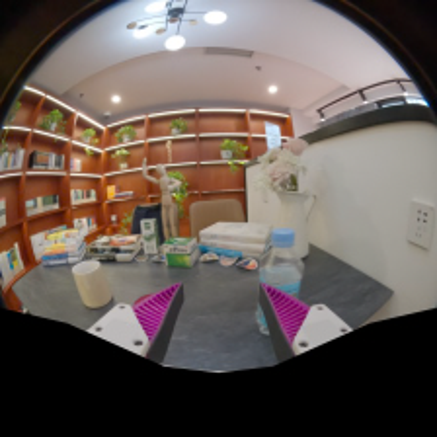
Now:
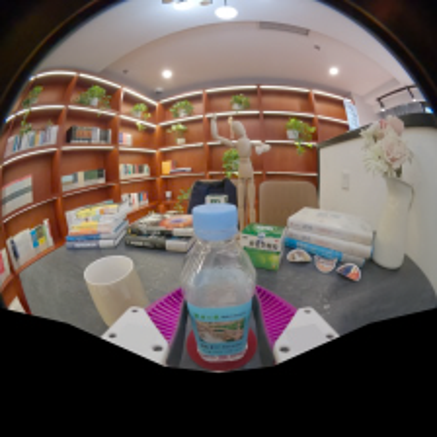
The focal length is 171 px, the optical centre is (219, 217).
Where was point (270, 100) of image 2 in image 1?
[207, 122]
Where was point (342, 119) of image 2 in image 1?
hidden
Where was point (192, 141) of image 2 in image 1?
[133, 166]
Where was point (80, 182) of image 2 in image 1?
[39, 207]
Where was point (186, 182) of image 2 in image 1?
[129, 205]
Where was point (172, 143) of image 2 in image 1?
[116, 168]
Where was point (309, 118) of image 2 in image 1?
[243, 137]
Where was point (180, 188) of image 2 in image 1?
[124, 211]
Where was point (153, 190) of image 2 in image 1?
[99, 214]
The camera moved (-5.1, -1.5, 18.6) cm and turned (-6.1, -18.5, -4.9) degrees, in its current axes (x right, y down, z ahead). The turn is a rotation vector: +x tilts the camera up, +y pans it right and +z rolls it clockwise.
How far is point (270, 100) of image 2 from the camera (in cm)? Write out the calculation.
In image 1: (207, 122)
Lens distortion: too large to triangulate
Depth ~ 196.1 cm
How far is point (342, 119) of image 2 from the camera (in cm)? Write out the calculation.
In image 1: hidden, so can't triangulate
Depth ~ 168.9 cm
